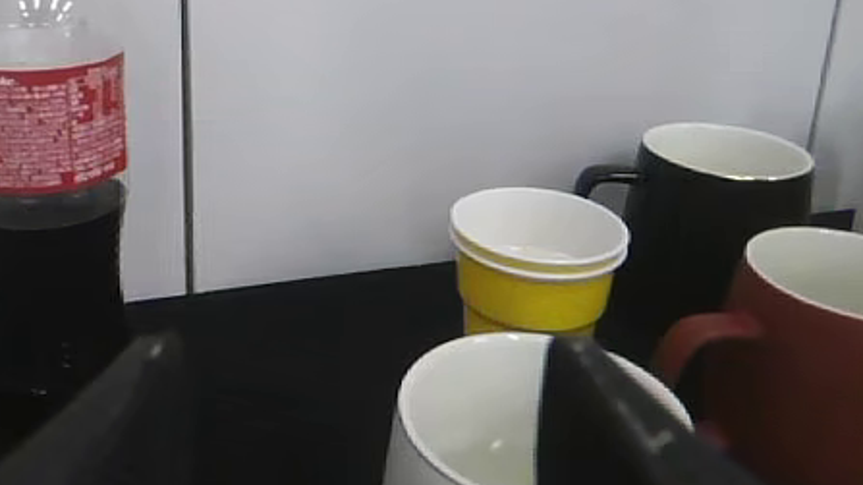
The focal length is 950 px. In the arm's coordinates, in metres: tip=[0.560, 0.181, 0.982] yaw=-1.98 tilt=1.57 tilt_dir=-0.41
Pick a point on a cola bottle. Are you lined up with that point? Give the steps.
Cola bottle: pixel (33, 74)
Where the gripper would land, going straight down: below the image
Gap right in the image: about -0.106 m
Gap up in the image: about 0.212 m
Image right, in the arm's axes = (cos(yaw), sin(yaw)) = (cos(-1.98), sin(-1.98)) = (-0.398, -0.917)
Image up, in the arm's axes = (-sin(yaw), cos(yaw)) = (0.917, -0.398)
Move = gap right * image right + gap up * image up = -0.106 * (-0.398, -0.917) + 0.212 * (0.917, -0.398) = (0.237, 0.013) m
Goal = tip + move = (0.560, 0.181) + (0.237, 0.013) = (0.797, 0.194) m
Length of the move = sqrt(0.237^2 + 0.013^2) = 0.237 m
Lined up (within 0.02 m)? 0.237 >= 0.02, so no
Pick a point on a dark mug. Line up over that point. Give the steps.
Dark mug: pixel (711, 182)
Where the gripper would land, going straight down: below the image
Gap right in the image: about 0.174 m
Gap up in the image: about 0.309 m
Image right, in the arm's axes = (cos(yaw), sin(yaw)) = (cos(-1.98), sin(-1.98)) = (-0.398, -0.917)
Image up, in the arm's axes = (-sin(yaw), cos(yaw)) = (0.917, -0.398)
Move = gap right * image right + gap up * image up = 0.174 * (-0.398, -0.917) + 0.309 * (0.917, -0.398) = (0.214, -0.283) m
Goal = tip + move = (0.560, 0.181) + (0.214, -0.283) = (0.774, -0.102) m
Length of the move = sqrt(0.214^2 + (-0.283)^2) = 0.355 m
Lined up before moving (within 0.02 m)? 0.355 >= 0.02, so no
